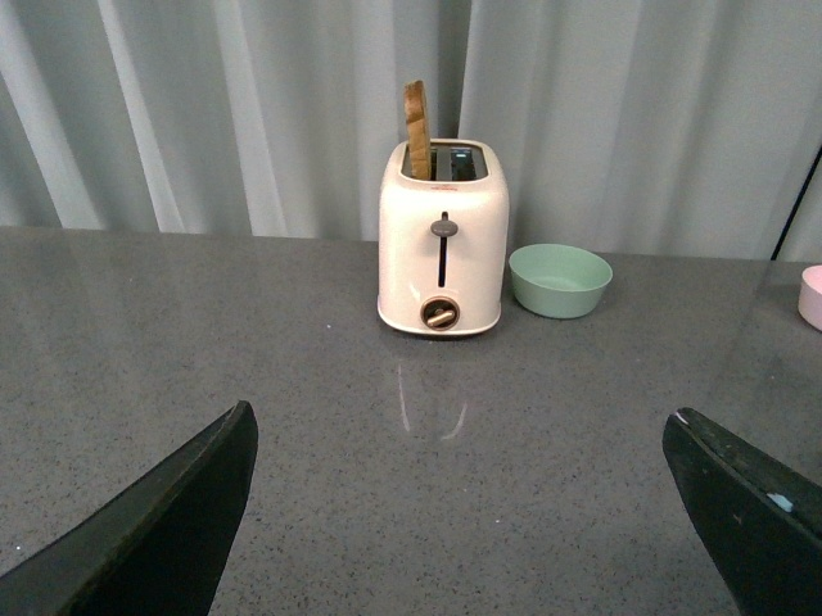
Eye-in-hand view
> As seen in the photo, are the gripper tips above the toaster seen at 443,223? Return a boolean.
false
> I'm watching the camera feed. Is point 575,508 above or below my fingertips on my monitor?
below
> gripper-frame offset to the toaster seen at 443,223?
2.1 centimeters right / 8.9 centimeters down / 35.9 centimeters forward
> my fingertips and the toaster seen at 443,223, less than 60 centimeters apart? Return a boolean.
true
